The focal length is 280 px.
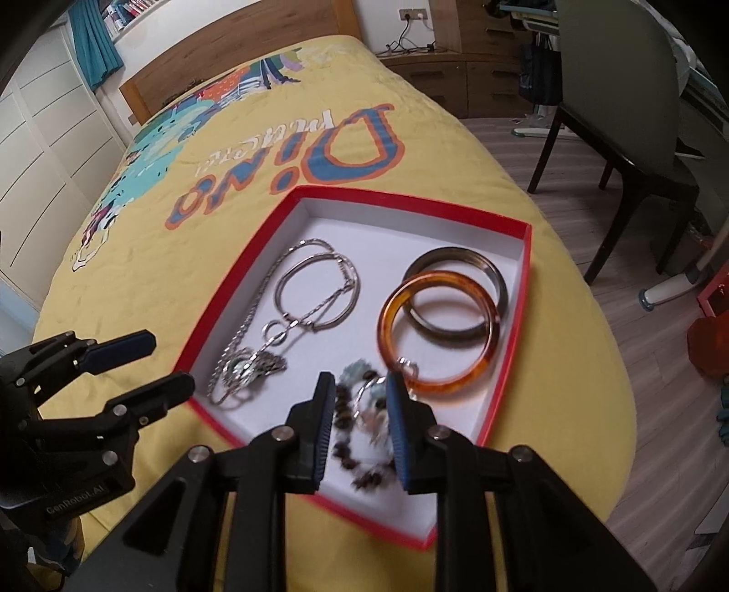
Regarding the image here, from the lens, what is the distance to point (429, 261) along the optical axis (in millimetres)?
199

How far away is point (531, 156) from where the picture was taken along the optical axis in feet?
3.286

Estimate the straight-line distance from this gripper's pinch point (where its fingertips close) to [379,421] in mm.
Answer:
42

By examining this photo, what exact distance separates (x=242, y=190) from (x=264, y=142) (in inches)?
5.89

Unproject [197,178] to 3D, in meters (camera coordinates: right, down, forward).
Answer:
(-0.294, -0.231, 0.402)

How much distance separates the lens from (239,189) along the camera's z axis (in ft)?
1.075

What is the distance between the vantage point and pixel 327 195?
23.0cm

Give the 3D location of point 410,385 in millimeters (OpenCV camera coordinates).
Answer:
(29, 46, 158)

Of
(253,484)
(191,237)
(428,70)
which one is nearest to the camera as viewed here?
(253,484)

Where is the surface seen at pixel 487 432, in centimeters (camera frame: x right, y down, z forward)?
(5.9, 5.9, 11.2)

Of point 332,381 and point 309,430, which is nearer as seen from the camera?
point 309,430

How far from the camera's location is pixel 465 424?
0.146 meters

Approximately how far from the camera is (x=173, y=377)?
117mm

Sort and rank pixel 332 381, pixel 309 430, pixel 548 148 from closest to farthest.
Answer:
pixel 309 430
pixel 332 381
pixel 548 148

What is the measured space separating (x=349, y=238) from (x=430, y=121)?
275 mm

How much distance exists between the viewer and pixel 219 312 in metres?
0.202

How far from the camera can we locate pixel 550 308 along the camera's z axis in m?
0.172

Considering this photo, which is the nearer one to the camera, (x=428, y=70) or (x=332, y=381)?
(x=332, y=381)

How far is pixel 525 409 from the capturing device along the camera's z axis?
0.143 metres

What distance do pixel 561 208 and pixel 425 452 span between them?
1.124m

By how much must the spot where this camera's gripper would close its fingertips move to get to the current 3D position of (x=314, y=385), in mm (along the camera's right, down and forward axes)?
(-32, 16, 53)

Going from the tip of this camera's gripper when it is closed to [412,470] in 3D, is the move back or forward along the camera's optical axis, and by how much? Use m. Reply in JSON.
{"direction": "back", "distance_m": 0.063}

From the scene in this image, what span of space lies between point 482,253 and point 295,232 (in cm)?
16.8

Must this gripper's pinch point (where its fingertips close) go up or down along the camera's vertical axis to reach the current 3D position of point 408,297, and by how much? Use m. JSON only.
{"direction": "up", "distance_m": 0.042}

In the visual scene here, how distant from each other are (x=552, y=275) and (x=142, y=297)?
1.440ft

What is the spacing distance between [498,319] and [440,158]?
0.753ft
